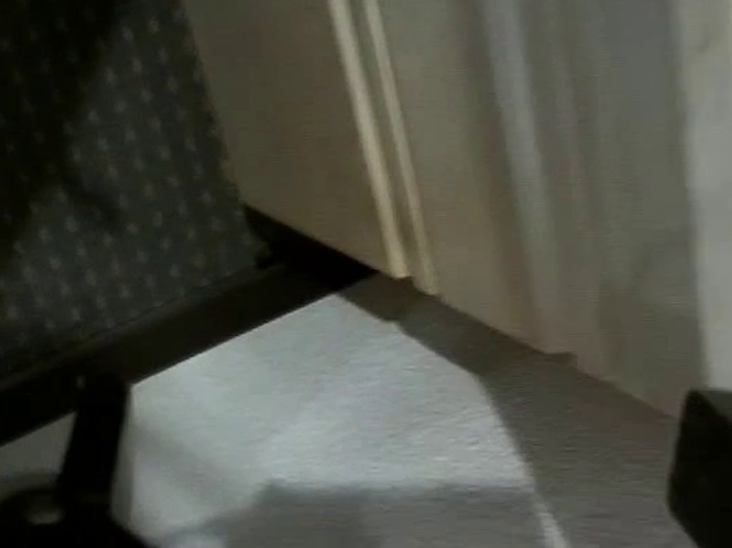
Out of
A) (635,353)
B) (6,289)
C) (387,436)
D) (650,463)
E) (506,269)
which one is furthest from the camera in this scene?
(6,289)

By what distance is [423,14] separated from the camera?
51.3 centimetres

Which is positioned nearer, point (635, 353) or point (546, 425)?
point (635, 353)

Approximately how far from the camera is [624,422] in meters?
0.699

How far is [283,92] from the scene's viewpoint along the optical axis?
27.83 inches

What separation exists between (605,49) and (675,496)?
0.903 ft

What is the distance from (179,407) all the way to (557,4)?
525 millimetres

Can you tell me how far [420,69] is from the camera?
1.762 ft

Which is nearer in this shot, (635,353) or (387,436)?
(635,353)

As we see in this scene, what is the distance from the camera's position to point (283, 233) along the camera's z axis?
37.10 inches

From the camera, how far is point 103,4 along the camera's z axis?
31.85 inches

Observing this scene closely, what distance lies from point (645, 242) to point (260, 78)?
14.76 inches

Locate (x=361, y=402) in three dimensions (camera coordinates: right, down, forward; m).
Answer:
(-0.005, 0.101, 0.793)

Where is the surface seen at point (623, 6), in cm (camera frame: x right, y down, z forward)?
(9.4, -10.0, 39.4)

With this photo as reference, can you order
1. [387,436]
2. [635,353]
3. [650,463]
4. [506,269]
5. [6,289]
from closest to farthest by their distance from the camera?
[635,353]
[506,269]
[650,463]
[387,436]
[6,289]

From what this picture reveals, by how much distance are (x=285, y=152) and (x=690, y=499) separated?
60.8cm

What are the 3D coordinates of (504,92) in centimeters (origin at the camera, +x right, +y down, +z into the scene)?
(6.2, -8.4, 48.3)

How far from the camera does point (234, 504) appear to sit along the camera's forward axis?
0.712 meters

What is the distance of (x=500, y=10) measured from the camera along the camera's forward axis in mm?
459

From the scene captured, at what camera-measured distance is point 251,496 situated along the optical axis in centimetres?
71.7

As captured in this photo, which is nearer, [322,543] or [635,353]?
[635,353]

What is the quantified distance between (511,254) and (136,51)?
17.14 inches

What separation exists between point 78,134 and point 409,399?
352 mm
